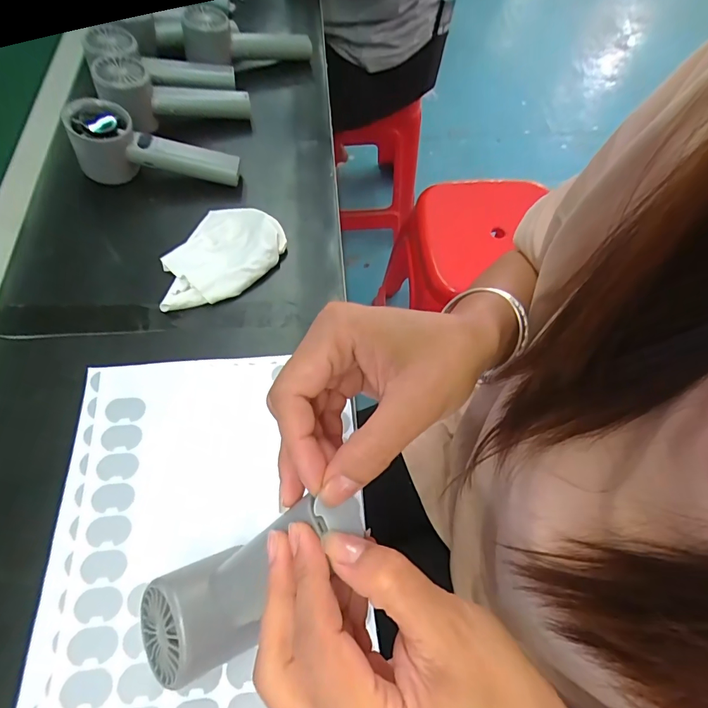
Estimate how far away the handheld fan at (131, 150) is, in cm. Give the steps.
Opposite edges: (63, 110), (237, 186)
Real size ≈ 19.8 cm
Size in pixels = √((237 − 63)² + (186 − 110)²) = 190 px
Focal length ≈ 410 px
Distance = focal length × real size / size in pixels = 410 × 19.8 / 190 = 42.7 cm
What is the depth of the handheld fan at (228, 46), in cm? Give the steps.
Opposite edges: (183, 33), (311, 41)
Real size ≈ 17.1 cm
Size in pixels = √((311 − 183)² + (41 − 33)²) = 128 px
Distance = focal length × real size / size in pixels = 410 × 17.1 / 128 = 54.8 cm
